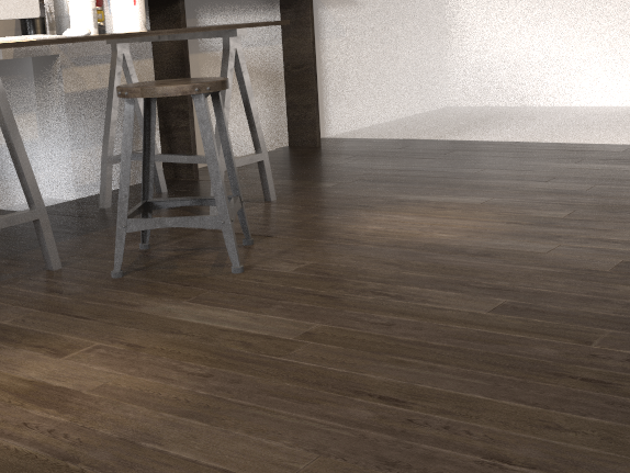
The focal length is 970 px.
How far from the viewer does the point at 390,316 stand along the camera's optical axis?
221 centimetres

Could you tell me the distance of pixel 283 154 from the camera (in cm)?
483

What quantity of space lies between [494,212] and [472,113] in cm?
299

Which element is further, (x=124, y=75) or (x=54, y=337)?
(x=124, y=75)

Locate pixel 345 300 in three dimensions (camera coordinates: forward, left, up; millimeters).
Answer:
(2351, -71, -152)

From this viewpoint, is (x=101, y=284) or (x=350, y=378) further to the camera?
(x=101, y=284)

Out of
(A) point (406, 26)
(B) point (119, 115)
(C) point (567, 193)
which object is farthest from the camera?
(A) point (406, 26)

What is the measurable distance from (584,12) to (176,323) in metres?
4.50

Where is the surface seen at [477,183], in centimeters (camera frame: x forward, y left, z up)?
(373, -62, 20)

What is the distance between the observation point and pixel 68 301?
2.47 metres

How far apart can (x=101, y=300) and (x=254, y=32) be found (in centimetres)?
264

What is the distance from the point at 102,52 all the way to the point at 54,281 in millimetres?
1596

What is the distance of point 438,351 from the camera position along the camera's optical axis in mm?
1976

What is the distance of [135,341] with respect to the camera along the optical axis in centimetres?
213

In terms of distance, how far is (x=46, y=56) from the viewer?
3847 millimetres

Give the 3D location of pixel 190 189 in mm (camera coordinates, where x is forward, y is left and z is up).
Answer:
(3993, 516, 195)

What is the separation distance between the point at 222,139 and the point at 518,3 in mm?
3863

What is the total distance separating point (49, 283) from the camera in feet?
8.69

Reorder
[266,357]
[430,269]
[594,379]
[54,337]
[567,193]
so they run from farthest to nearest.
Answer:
[567,193]
[430,269]
[54,337]
[266,357]
[594,379]

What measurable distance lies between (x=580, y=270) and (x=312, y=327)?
754 millimetres

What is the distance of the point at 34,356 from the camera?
2.06 m

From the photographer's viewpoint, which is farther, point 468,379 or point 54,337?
point 54,337

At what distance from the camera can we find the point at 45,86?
3887 millimetres
